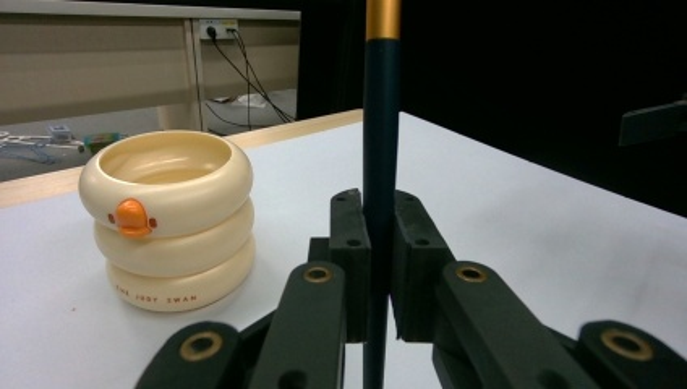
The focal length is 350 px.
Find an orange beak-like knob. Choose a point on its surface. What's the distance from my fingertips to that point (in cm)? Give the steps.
Where the fingertips would meet: at (373, 218), depth ≈ 11.4 cm
Orange beak-like knob: at (130, 214), depth ≈ 18.5 cm
Forward = object depth − fingertip depth = 18.5 − 11.4 = 7.1 cm
Right of the fingertips ≈ -12.2 cm
Down from the fingertips ≈ 0.3 cm
Straight-line distance = √(forward² + right² + down²) = √(7.1² + (-12.2)² + 0.3²) = 14.1 cm
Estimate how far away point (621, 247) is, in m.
0.36
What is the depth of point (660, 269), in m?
0.34
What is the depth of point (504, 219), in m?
0.39
